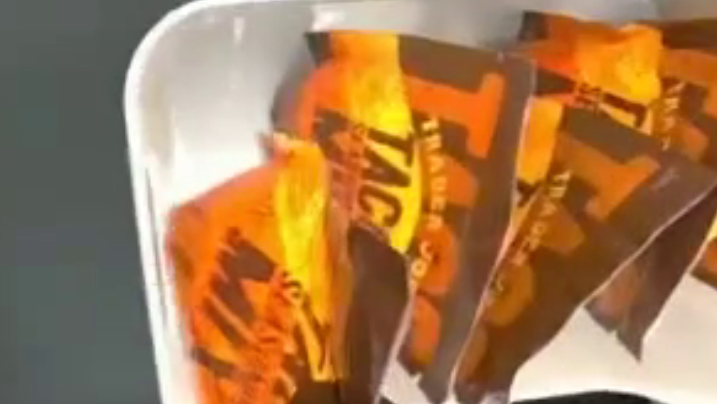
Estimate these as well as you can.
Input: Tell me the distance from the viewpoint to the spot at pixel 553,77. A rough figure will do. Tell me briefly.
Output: 237 millimetres, roughly.
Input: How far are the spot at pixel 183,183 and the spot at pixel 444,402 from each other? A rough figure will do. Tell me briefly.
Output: Best guess: 133 millimetres.
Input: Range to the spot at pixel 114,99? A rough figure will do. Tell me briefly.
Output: 272 millimetres or so.
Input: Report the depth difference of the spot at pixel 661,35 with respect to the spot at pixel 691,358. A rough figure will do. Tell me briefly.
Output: Estimated -54 millimetres.
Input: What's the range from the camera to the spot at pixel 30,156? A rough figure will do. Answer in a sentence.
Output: It's roughly 270 millimetres from the lens.
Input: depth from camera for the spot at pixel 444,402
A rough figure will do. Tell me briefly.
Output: Roughly 192 millimetres.
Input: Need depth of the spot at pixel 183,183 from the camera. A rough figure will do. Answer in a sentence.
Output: Its depth is about 281 millimetres.
